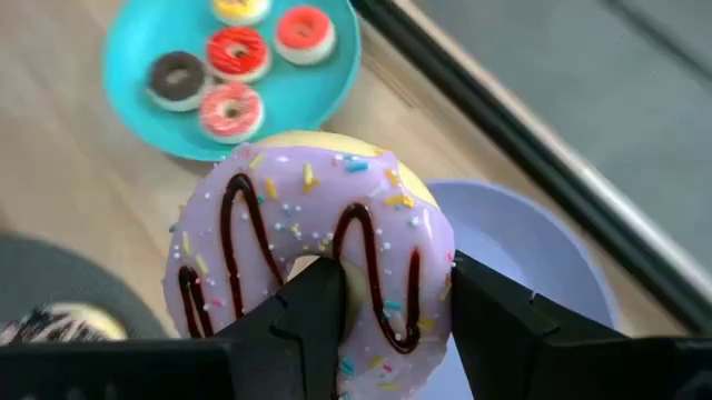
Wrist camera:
**Quick one: depth of pixel x=194, y=288? Tell me briefly.**
4.1 inches or so.

**Camera distance of the pink-striped donut at x=300, y=209? Tell me briefly.**
Looks like 3.9 inches.

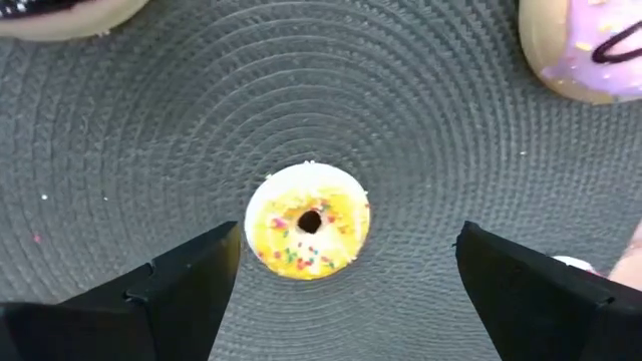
**Quick one: depth of the yellow donut at x=307, y=221? Tell me briefly.**
4.7 inches or so.

**Camera distance of pixel x=413, y=135? Tell me briefly.**
Looks like 5.6 inches.

